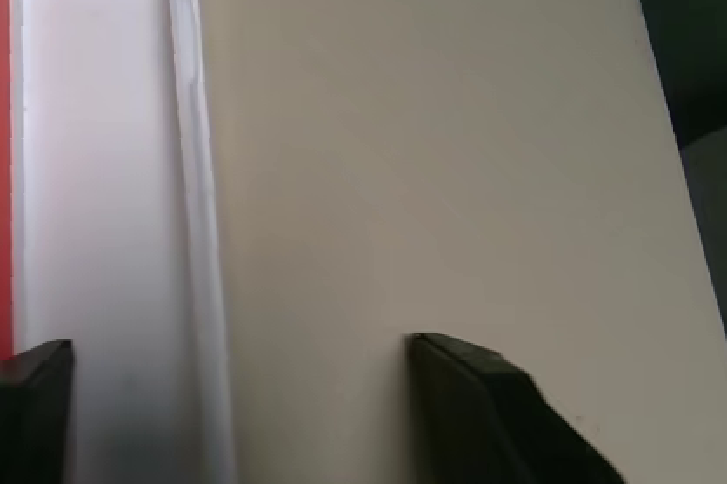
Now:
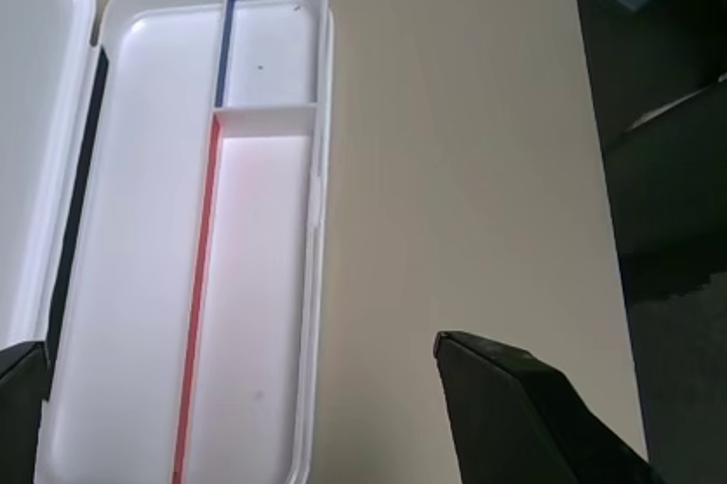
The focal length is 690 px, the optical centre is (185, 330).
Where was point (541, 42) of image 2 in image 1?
out of view
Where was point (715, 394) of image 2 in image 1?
hidden
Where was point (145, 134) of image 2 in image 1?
out of view
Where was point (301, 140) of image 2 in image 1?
out of view
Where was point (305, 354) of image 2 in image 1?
[202, 300]
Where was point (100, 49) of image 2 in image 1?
out of view
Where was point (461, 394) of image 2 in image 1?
on the gripper
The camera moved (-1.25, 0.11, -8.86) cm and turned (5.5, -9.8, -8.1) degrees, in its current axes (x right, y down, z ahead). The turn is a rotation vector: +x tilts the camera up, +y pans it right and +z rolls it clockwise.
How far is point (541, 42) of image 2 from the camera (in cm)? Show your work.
In image 1: out of view, so can't triangulate
Estimated depth ~ 23.7 cm
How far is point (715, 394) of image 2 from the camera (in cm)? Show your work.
In image 1: hidden, so can't triangulate
Estimated depth ~ 84.3 cm
